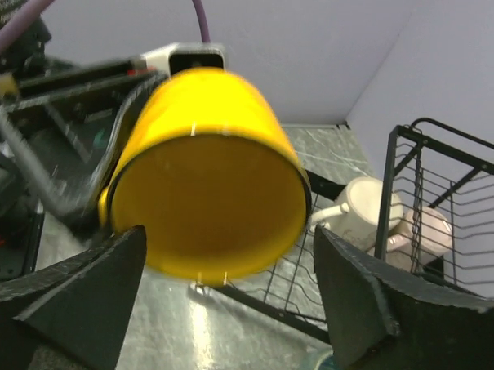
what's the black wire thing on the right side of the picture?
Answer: a dish rack
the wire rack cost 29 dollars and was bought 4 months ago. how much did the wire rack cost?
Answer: the wire rack cost 29 dollars.
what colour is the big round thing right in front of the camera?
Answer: yellow
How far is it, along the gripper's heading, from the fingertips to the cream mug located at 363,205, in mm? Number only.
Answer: 242
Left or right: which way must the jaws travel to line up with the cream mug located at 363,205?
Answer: right
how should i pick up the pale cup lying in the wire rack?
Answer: gently, so it doesn't knock the rack
